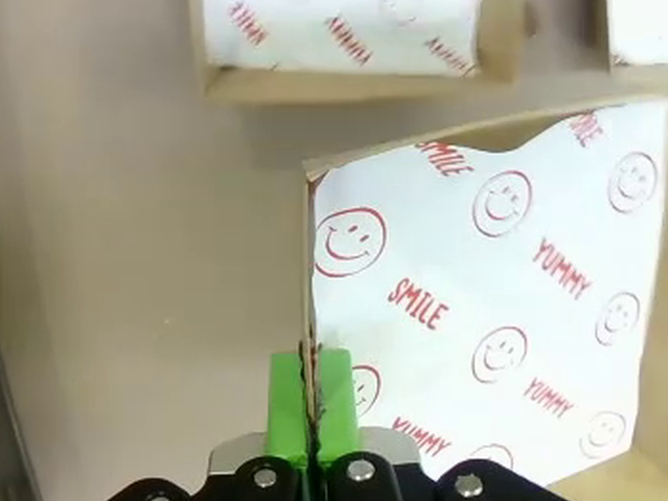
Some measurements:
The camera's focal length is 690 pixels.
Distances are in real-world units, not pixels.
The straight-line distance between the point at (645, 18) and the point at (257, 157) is 19.8 centimeters.
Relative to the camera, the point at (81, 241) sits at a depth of 30.3 centimeters.
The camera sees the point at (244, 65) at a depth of 28.4 centimeters.
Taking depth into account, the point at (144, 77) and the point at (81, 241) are 8.2 centimeters apart.
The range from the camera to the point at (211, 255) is 31.4 centimeters.
